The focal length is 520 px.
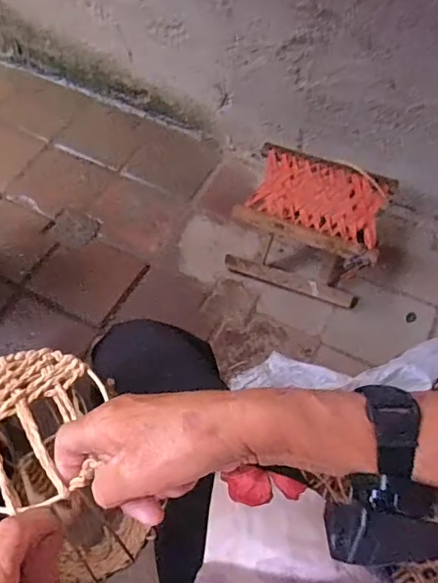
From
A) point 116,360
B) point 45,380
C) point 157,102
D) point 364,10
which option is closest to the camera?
point 45,380

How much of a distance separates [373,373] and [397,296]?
15.86 inches

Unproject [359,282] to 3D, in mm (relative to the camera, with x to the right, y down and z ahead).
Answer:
(324, -16, 1226)

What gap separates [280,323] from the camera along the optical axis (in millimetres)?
1126

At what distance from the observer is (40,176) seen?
51.35 inches

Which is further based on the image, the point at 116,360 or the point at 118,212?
the point at 118,212

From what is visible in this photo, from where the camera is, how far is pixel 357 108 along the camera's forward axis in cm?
125.1

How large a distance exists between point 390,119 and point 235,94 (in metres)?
0.369

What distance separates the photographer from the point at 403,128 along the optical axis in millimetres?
1243

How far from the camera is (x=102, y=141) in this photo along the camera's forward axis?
141.6 centimetres

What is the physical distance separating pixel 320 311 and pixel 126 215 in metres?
0.516

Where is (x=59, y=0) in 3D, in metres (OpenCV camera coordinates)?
(-0.399, -0.716, 1.337)

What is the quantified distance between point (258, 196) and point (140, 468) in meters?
0.868

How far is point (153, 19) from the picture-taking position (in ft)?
4.135

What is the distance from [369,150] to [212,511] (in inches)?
44.44

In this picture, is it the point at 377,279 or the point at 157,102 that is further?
the point at 157,102

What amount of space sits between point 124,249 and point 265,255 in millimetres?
323

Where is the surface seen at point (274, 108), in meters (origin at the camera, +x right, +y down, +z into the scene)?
(0.131, -0.438, 1.310)

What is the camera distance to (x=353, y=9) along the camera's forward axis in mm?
1074

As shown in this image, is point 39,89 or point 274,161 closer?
point 274,161

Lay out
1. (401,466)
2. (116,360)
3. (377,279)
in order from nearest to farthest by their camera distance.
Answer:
(401,466) < (116,360) < (377,279)

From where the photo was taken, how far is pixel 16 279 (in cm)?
108.2

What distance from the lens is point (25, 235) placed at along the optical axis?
1.179 metres
